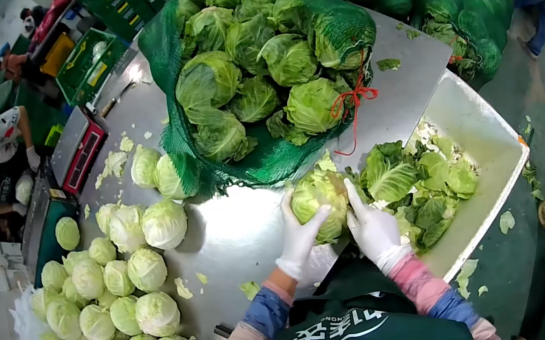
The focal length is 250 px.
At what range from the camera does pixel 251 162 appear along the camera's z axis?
654 mm

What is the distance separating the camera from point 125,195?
0.793 metres

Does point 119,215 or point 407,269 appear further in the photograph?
point 119,215

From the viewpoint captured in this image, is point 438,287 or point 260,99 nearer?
point 438,287

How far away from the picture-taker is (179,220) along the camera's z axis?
1.982 feet

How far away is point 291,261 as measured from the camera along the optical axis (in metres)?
0.391

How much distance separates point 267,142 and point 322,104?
0.646ft

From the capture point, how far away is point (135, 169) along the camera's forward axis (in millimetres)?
645

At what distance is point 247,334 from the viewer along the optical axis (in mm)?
324

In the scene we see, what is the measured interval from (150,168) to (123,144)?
293mm

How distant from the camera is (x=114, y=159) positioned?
807mm

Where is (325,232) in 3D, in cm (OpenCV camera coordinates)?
(9.7, 11.4, 44.9)

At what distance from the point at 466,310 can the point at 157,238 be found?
650 mm

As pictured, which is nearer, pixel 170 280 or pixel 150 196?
pixel 170 280

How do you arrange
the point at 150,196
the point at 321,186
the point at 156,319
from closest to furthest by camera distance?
the point at 321,186
the point at 156,319
the point at 150,196

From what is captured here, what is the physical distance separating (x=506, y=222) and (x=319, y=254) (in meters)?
1.362

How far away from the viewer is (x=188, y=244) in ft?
2.157

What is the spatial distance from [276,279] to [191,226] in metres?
0.362

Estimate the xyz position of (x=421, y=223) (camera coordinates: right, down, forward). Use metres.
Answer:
(0.570, 0.197, 0.836)

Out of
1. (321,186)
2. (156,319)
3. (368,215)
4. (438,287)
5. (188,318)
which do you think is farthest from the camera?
(188,318)

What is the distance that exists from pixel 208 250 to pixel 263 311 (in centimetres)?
32.8

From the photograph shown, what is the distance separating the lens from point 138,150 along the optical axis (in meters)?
0.798

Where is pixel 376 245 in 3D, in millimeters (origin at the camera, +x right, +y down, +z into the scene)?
(159, 115, 354)
